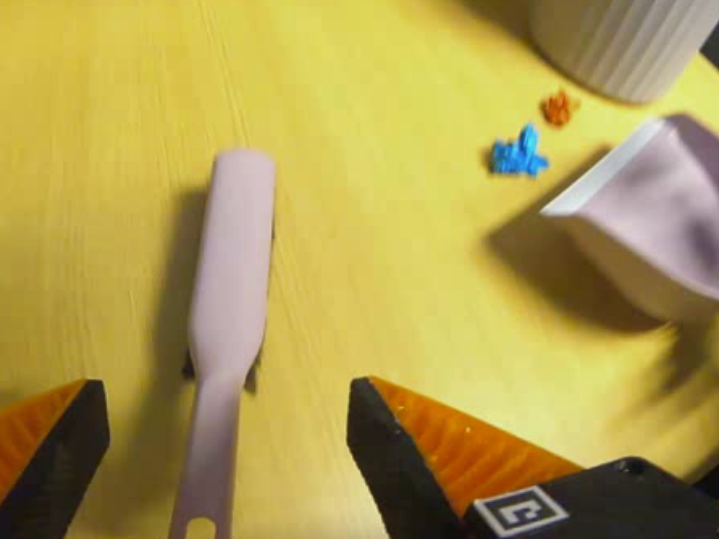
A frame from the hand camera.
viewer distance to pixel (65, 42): 325 mm.
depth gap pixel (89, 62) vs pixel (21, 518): 252 mm.
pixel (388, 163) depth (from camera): 332 mm.
